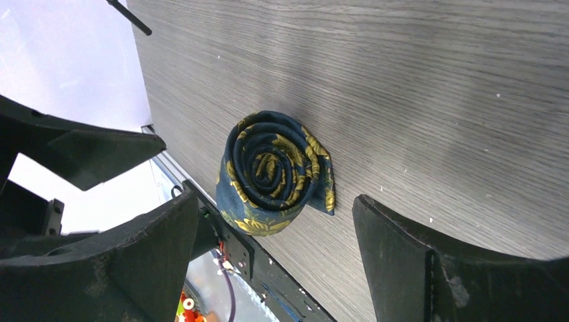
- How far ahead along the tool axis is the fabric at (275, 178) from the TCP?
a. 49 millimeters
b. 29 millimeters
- a
